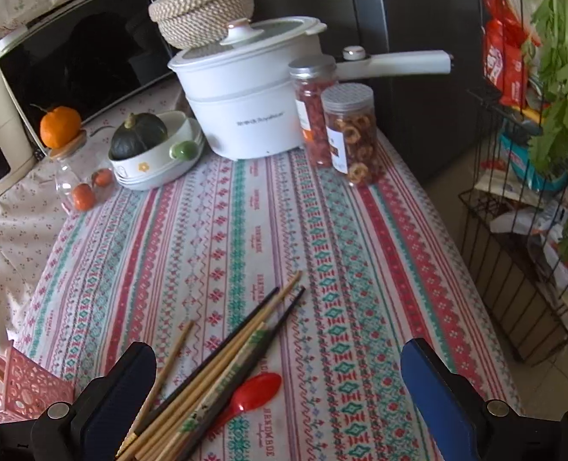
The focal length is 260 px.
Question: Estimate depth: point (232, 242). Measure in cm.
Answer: 37.6 cm

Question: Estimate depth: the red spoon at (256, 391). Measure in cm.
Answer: 23.7 cm

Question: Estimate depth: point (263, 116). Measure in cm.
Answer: 41.8 cm

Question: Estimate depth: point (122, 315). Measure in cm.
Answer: 33.2 cm

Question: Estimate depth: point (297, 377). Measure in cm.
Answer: 24.4 cm

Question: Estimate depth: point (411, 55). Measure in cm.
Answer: 42.4 cm

